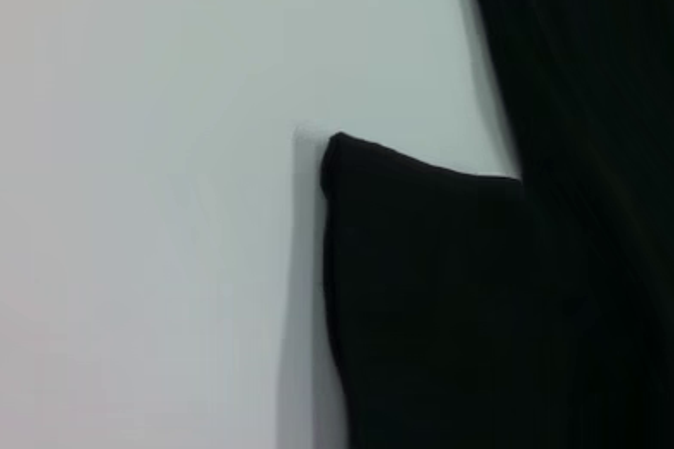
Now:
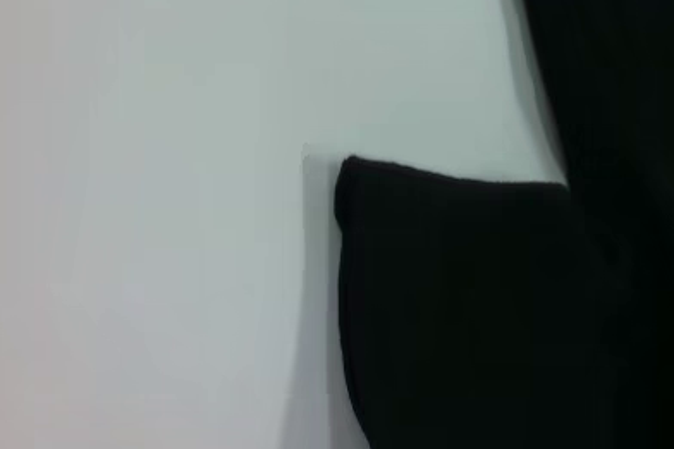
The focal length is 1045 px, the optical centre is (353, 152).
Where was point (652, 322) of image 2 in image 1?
[598, 308]
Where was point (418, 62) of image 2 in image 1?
[394, 66]
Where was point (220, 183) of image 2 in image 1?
[222, 144]
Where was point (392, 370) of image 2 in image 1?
[374, 321]
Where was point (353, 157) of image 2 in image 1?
[340, 134]
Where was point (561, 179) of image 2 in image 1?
[516, 176]
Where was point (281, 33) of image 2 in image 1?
[274, 25]
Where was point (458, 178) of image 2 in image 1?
[429, 167]
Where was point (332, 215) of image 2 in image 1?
[319, 187]
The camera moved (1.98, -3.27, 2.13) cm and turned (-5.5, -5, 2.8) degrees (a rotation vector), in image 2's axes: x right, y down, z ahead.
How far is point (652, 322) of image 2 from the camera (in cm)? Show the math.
Match in image 1: (598, 308)
Lens distortion: small
With the camera's turn undone = (598, 308) rotated by (5.5, 5, -2.8) degrees = (699, 195)
Disparity in y = 195 - 322 = -127 px
Pixels from centre = 195 - 152 = 43 px
Depth = (focal length * move down - pixels from centre * move ahead) / disparity = (1045 * (-3.27) - 43 * 2.13) / (-127) = (-3417.15 - 91.59) / (-127) = -3508.74 / (-127) = 27.6 cm
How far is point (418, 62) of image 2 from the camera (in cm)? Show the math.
Match in image 1: (394, 66)
Lens distortion: small
With the camera's turn undone = (394, 66) rotated by (5.5, 5, -2.8) degrees = (480, -41)
Disparity in y = -41 - 62 = -103 px
Pixels from centre = -41 - 152 = -193 px
Depth = (focal length * move down - pixels from centre * move ahead) / disparity = (1045 * (-3.27) - (-193) * 2.13) / (-103) = (-3417.15 - (-411.09)) / (-103) = -3006.06 / (-103) = 29.2 cm
